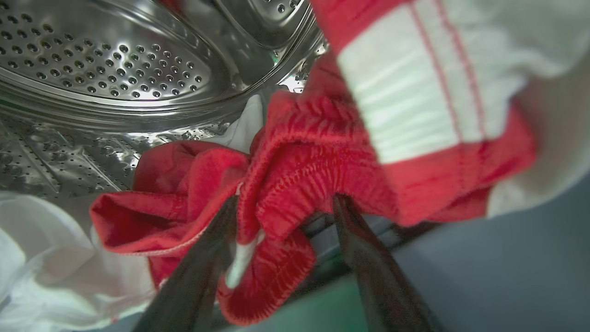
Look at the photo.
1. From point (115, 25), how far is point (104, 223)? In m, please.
Approximately 0.25 meters
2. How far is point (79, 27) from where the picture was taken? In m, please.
Approximately 0.23 meters
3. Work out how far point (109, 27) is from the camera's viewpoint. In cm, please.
Approximately 24 centimeters
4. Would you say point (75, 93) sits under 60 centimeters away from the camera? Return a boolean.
True
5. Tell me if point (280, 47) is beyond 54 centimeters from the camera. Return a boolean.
False
